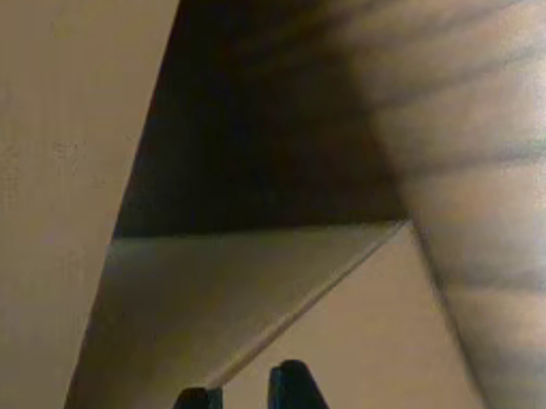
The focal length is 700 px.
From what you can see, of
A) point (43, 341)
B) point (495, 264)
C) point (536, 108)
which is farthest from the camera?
point (495, 264)

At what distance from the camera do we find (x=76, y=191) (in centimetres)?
10.5

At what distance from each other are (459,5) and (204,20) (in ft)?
0.221

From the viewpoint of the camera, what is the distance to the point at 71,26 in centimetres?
10.4

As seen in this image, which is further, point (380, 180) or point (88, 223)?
point (380, 180)

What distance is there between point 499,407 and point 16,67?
0.130m

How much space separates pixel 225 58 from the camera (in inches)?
6.73

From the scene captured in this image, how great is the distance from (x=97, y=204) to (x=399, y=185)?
0.236 feet

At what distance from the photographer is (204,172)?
0.198 m

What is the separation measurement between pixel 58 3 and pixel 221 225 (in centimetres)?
10.9

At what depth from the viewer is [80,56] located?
10.6 cm

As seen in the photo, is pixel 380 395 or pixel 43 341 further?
pixel 380 395

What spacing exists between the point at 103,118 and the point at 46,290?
0.028 meters

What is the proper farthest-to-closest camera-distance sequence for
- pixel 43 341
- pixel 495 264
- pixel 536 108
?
1. pixel 495 264
2. pixel 536 108
3. pixel 43 341

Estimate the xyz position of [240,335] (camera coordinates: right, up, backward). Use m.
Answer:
(-0.006, -0.024, -0.127)

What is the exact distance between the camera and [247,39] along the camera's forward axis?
163mm

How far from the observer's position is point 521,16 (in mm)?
119

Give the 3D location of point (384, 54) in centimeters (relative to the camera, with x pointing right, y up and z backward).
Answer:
(2.2, 3.0, -14.1)

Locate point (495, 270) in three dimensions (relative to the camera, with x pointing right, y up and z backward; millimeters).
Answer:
(46, -14, -148)

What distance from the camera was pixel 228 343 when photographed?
0.125 metres

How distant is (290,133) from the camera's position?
0.553 feet

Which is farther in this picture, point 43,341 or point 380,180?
point 380,180
